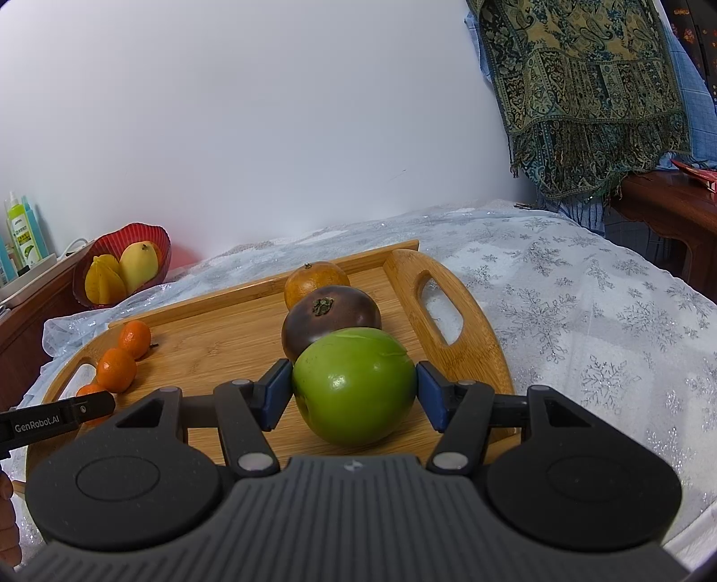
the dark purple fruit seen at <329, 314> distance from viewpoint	198 millimeters
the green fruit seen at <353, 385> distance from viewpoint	112 millimeters
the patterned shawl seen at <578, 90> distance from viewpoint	450 millimeters
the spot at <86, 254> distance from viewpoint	513 millimeters
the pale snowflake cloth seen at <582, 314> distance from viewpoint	216 millimeters
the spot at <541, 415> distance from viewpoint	71 millimeters
